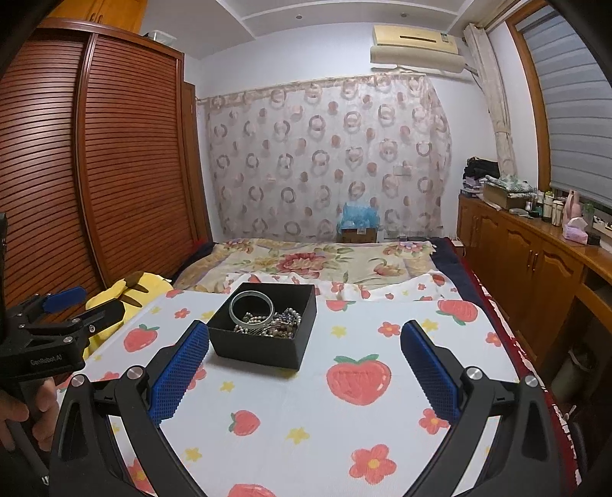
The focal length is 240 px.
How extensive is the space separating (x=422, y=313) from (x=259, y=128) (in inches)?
84.94

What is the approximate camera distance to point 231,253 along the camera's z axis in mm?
1386

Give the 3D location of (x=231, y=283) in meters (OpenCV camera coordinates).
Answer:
(-0.337, 0.115, 1.046)

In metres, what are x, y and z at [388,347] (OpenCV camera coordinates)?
(0.117, 0.125, 0.298)

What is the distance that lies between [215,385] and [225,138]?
2.327 m

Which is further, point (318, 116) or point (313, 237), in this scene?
point (313, 237)

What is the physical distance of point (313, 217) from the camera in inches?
86.75

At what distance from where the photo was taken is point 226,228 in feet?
7.922

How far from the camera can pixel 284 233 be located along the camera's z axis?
230.9cm

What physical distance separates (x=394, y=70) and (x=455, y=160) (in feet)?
3.282

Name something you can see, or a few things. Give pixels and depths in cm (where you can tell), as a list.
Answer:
- beads (279,325): 32.9 cm
- bangle (251,306)

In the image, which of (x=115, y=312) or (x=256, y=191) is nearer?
(x=115, y=312)

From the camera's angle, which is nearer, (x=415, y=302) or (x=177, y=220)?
(x=415, y=302)

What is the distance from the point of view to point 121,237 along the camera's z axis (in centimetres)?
80.4

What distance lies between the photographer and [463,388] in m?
0.056

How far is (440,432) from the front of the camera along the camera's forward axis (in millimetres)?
163

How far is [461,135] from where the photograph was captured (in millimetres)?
1595

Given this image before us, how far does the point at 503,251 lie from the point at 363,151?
141.6 centimetres
